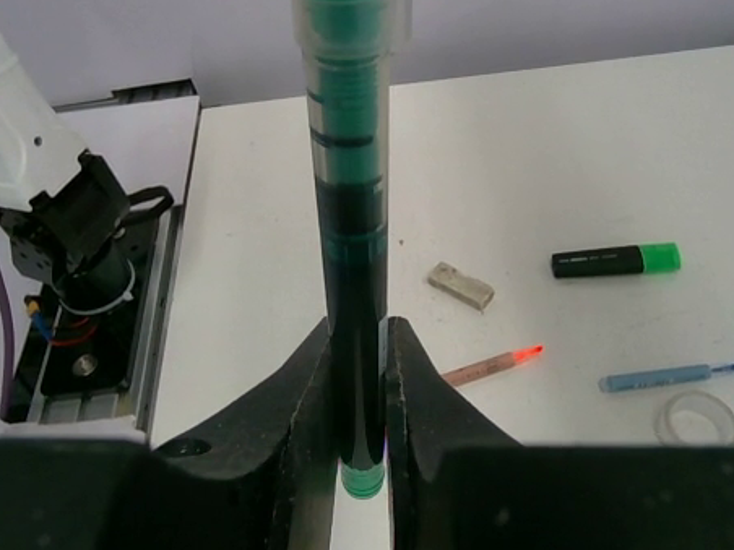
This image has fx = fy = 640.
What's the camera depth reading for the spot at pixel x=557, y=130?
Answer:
26.1in.
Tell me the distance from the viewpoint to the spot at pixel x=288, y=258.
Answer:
23.0in.
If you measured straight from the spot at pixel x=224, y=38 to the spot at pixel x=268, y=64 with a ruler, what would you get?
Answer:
2.3in.
